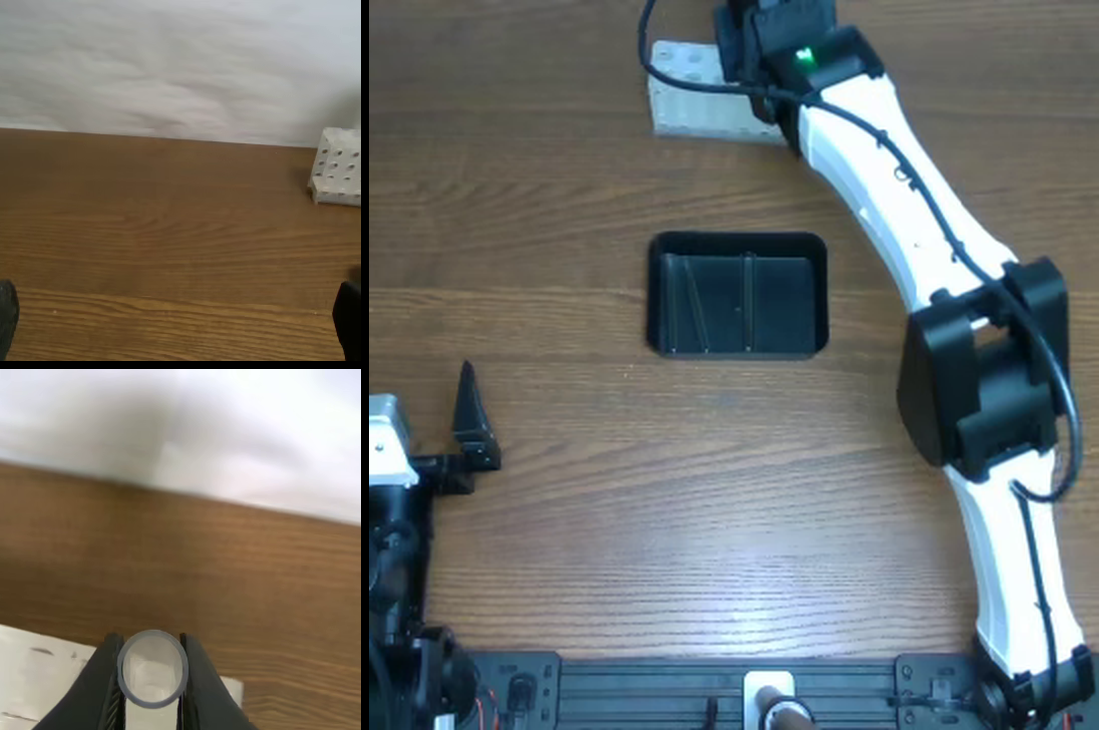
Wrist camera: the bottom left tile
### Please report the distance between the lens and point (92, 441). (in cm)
26.3 cm

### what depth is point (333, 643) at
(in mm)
291 mm

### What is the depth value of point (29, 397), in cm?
22.7 cm

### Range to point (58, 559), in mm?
267 mm

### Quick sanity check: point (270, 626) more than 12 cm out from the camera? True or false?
true

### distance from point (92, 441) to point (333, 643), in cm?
26.4 cm

